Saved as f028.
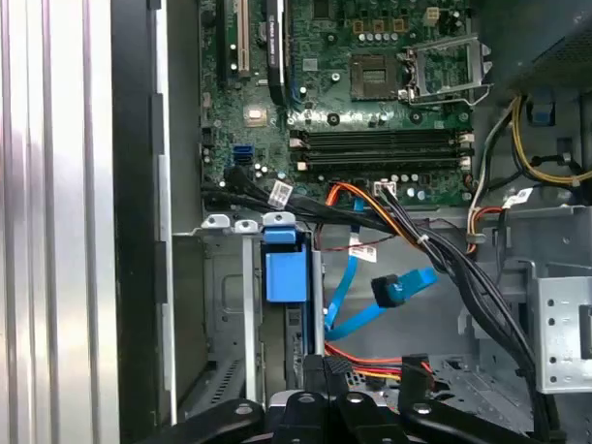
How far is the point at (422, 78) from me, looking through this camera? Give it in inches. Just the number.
13.7

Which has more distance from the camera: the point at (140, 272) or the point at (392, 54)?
point at (392, 54)

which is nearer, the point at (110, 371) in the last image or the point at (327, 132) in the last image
point at (110, 371) in the last image

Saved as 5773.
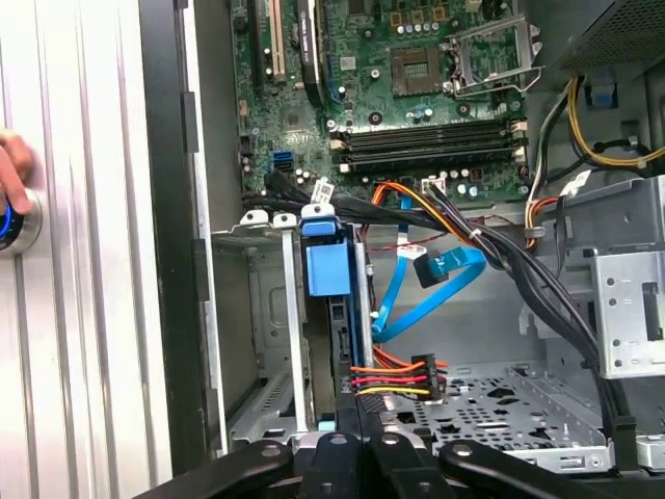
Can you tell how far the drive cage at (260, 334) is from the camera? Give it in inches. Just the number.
14.7

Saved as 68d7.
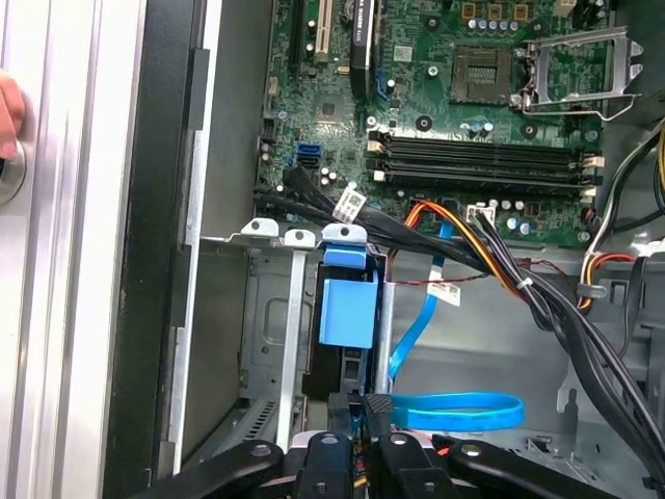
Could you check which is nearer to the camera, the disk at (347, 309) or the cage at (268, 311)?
disk

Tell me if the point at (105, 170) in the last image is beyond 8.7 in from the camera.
Yes.

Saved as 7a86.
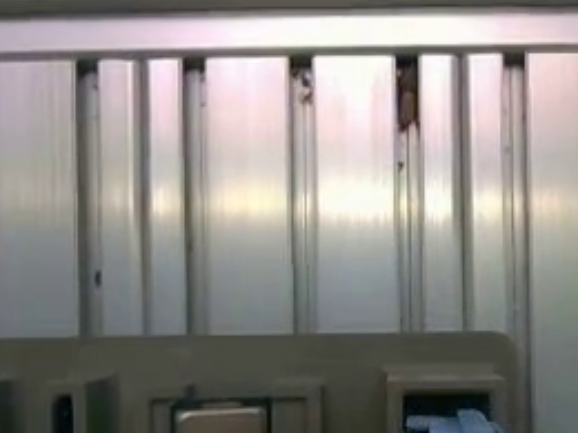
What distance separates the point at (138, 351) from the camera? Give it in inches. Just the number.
12.9

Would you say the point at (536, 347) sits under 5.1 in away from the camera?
No.

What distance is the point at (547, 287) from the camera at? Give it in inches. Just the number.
12.7

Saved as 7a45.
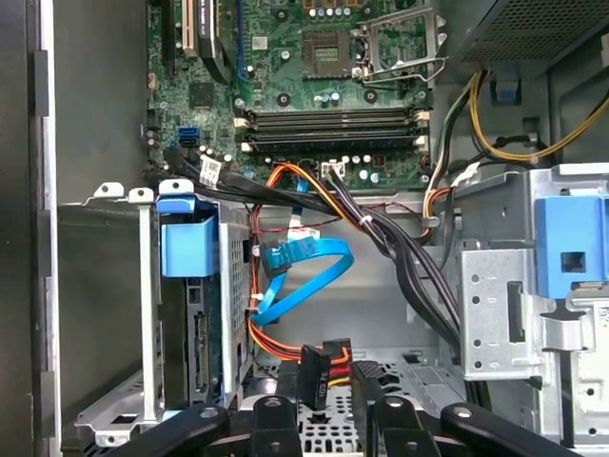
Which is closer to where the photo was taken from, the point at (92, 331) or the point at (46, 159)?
point at (46, 159)

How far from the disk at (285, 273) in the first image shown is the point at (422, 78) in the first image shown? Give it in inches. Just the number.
9.6

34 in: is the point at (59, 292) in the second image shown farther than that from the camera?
No.

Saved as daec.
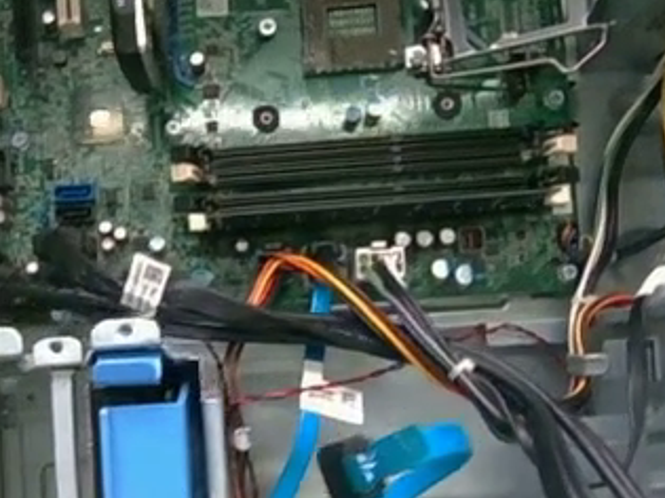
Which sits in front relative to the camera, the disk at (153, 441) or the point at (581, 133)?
disk at (153, 441)

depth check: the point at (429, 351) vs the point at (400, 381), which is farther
point at (400, 381)

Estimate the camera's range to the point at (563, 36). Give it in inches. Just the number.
13.9

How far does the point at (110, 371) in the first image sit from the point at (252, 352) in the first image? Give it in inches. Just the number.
2.8

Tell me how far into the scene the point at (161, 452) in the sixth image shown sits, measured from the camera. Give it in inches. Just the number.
8.0

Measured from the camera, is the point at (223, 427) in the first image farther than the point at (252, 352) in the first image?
No.

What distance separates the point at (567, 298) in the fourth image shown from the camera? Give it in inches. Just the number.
12.6

